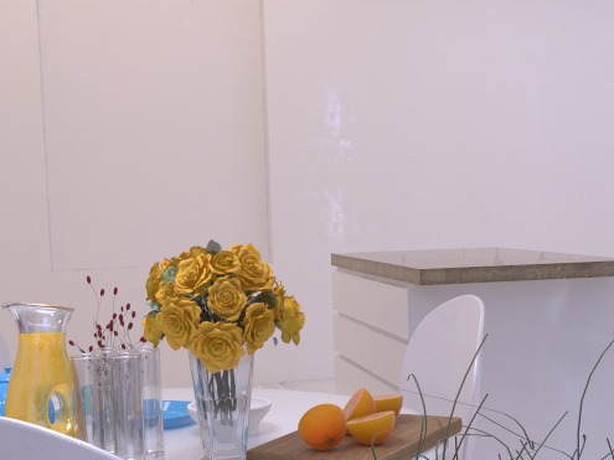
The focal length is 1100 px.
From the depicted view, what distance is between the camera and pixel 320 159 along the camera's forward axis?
21.1 feet

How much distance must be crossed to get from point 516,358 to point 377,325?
49cm

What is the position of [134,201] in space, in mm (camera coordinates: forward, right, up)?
(6377, -977, 158)

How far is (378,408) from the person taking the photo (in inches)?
71.3

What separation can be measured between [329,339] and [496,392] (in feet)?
10.9

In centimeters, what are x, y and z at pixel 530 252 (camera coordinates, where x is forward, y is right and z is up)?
(375, 77, -8)

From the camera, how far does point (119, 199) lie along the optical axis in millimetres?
6363

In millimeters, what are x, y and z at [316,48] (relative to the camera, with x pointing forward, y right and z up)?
(6420, 62, 1038)

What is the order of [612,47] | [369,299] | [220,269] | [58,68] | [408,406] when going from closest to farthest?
1. [220,269]
2. [408,406]
3. [369,299]
4. [58,68]
5. [612,47]

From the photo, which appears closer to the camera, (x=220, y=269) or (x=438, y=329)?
(x=220, y=269)

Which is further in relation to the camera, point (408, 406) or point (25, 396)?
point (408, 406)

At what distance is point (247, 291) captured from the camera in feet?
5.48

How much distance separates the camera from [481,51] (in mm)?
6610

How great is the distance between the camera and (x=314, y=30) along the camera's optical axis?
21.1ft

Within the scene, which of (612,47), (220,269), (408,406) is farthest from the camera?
(612,47)

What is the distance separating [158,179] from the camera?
640 cm

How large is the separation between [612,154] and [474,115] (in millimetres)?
935

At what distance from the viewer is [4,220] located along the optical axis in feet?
20.1

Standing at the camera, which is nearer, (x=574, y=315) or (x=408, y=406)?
(x=408, y=406)

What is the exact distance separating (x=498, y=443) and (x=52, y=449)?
94.0 inches

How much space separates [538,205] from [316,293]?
1484 mm

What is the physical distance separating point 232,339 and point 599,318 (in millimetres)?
1935

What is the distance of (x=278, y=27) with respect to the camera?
20.9 ft
